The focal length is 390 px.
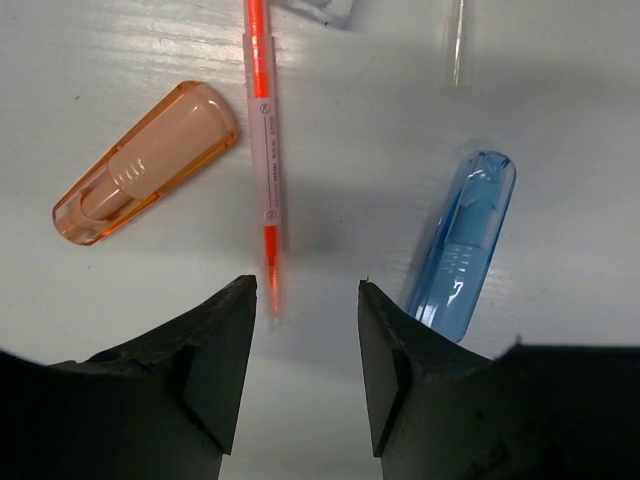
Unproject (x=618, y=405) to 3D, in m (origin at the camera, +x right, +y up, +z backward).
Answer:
(0.024, -0.013, -0.031)

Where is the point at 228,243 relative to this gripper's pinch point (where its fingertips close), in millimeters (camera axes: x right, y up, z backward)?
(-33, 17, -19)

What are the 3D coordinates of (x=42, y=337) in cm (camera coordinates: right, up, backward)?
(-13.3, -4.5, -18.6)

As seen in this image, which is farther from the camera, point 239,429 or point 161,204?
point 239,429

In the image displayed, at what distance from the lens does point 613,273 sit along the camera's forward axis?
176 mm

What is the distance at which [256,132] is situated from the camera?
14.9cm

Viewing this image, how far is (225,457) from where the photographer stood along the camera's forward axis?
0.351ft

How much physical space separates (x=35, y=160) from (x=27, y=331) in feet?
0.28

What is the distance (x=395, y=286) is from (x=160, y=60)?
0.430ft

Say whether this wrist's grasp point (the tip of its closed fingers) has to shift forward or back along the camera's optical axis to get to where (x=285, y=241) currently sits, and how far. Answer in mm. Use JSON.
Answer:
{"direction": "forward", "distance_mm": 19}

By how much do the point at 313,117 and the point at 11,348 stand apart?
0.596 ft

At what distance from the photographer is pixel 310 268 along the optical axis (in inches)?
6.83

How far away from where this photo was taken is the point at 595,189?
161mm

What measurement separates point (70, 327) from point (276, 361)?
0.324ft

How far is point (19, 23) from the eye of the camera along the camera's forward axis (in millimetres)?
138

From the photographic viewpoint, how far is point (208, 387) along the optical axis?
90mm

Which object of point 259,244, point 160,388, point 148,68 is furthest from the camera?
point 259,244

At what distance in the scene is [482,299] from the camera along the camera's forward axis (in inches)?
7.10

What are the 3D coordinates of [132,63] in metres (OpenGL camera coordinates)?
(-0.069, 0.066, -0.143)

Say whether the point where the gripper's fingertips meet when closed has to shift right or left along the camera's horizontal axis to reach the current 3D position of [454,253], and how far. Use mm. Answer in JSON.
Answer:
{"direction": "right", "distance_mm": 60}

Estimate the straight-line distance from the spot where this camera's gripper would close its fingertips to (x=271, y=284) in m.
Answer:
0.03

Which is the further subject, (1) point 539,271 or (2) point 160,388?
(1) point 539,271

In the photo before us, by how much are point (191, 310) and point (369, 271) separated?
0.291 feet

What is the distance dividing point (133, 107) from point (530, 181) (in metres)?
0.16

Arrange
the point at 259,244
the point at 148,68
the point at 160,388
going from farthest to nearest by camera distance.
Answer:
the point at 259,244 → the point at 148,68 → the point at 160,388

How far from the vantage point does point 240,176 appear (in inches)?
6.22
